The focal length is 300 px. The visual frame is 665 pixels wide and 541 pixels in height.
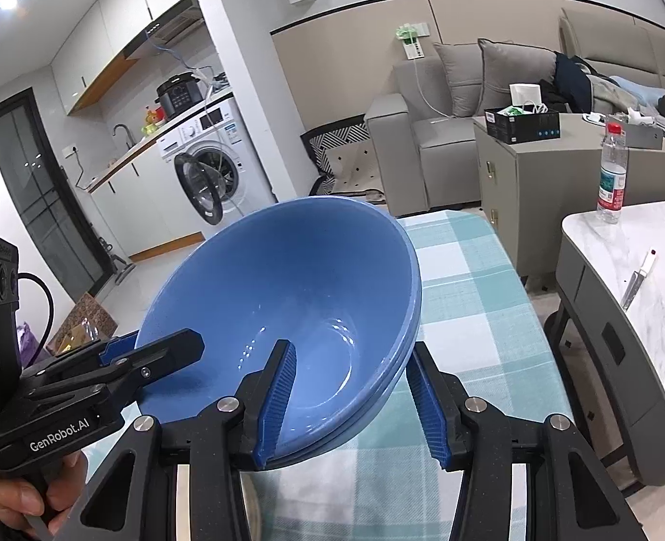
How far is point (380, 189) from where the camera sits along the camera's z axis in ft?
5.744

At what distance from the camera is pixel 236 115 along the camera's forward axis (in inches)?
54.55

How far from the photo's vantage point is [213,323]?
0.199m

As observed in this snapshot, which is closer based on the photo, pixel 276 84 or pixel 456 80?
pixel 456 80

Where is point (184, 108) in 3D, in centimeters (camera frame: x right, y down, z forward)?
(-92.9, -100.1, 145.8)

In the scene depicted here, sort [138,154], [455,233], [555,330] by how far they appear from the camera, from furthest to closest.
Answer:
[138,154], [555,330], [455,233]

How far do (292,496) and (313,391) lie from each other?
0.156 meters

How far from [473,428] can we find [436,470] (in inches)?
7.64

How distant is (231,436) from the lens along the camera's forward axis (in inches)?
2.70

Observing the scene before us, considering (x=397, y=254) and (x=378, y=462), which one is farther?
(x=378, y=462)

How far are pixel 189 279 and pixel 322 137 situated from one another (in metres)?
1.943

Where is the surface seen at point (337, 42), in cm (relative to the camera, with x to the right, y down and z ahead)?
(0.5, -146.1, 147.9)

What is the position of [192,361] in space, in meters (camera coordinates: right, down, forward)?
(-0.080, 0.051, 0.149)

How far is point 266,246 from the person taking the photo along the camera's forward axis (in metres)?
0.211

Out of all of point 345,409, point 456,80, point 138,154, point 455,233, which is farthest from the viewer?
point 138,154

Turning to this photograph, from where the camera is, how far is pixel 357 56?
1.519 meters

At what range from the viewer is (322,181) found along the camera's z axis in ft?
6.619

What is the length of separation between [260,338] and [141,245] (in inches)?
106.08

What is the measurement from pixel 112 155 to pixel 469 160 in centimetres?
306.3

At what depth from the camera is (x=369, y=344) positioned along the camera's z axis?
16.4cm

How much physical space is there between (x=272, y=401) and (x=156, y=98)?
2.778m

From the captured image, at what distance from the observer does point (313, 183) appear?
1.945 metres

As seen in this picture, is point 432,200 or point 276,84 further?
point 276,84
